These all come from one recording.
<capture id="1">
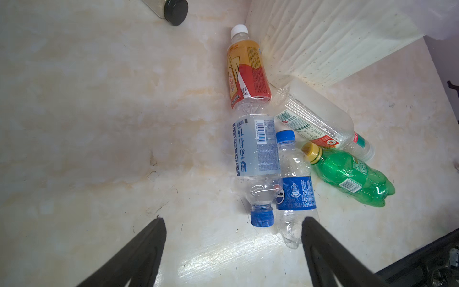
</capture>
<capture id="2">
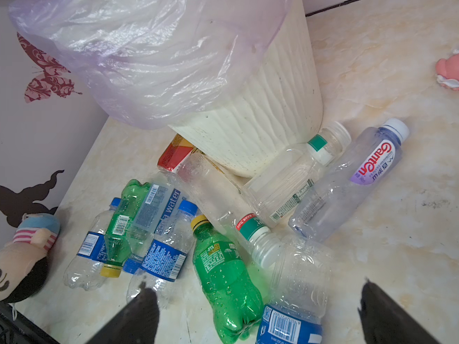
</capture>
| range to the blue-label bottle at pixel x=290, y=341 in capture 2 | 22 centimetres. |
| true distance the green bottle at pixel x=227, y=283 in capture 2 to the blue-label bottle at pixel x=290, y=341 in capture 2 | 9 centimetres. |
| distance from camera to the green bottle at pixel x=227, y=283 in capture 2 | 28 centimetres. |
